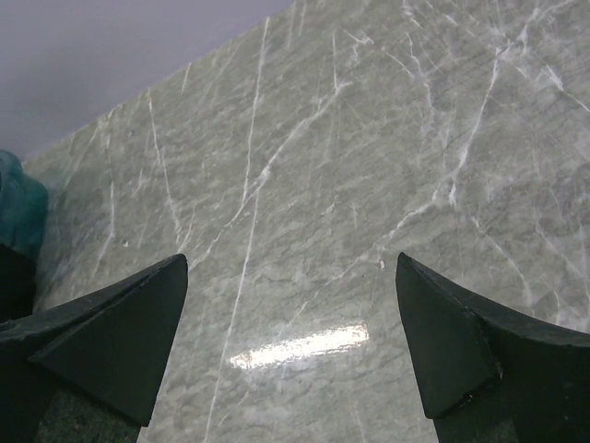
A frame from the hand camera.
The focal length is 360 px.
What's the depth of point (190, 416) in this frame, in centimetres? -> approx. 37.4 centimetres
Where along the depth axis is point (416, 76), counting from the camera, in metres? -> approx. 0.399 metres
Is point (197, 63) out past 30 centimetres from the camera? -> yes
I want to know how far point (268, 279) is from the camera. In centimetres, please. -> approx. 39.0 centimetres
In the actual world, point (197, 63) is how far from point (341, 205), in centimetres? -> approx. 37.8 centimetres
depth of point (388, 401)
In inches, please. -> approx. 11.8 inches
